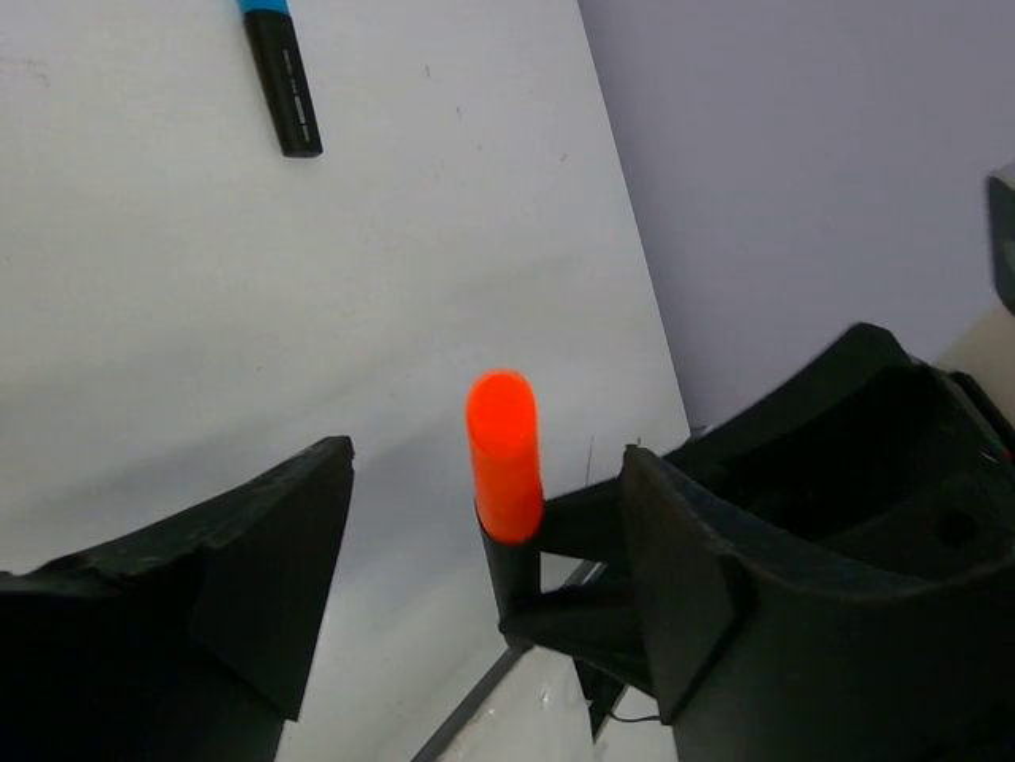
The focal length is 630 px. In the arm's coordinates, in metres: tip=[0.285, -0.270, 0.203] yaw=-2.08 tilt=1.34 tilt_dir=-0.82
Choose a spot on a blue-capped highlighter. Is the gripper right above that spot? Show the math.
Blue-capped highlighter: at (287, 96)
Spot straight below the gripper: (140, 505)
Error right in the picture ≈ 0.026 m
Error up in the picture ≈ 0.217 m
Picture right, in the arm's axes = (cos(yaw), sin(yaw)) = (cos(-2.08), sin(-2.08)) = (-0.487, -0.873)
Picture up, in the arm's axes = (-sin(yaw), cos(yaw)) = (0.873, -0.487)
Move = error right × picture right + error up × picture up = 0.026 × (-0.487, -0.873) + 0.217 × (0.873, -0.487) = (0.177, -0.128) m
Target = tip + move = (0.285, -0.270) + (0.177, -0.128) = (0.462, -0.398) m
Distance to move = √(0.177² + (-0.128)²) = 0.218 m
Lined up (within 0.02 m)? 0.218 ≥ 0.02, so no
